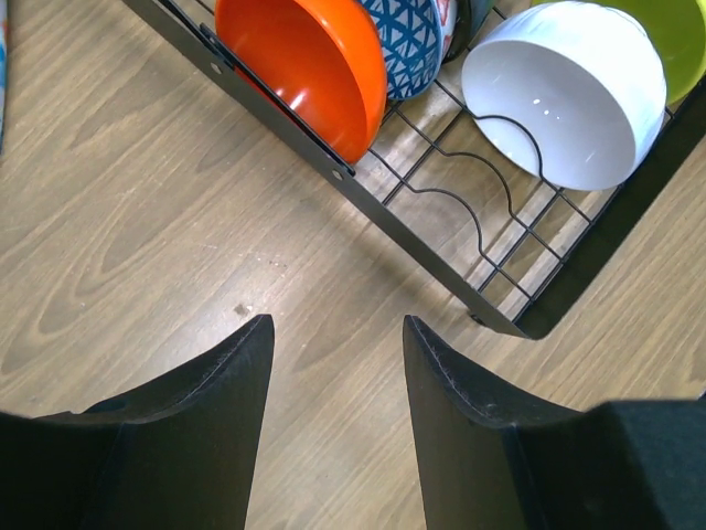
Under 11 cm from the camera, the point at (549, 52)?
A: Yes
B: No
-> B
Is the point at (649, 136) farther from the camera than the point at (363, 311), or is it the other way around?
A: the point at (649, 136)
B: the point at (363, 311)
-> B
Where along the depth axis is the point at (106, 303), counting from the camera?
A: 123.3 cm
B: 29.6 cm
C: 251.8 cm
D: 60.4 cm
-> B
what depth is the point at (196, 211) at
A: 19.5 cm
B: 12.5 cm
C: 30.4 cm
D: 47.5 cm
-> C
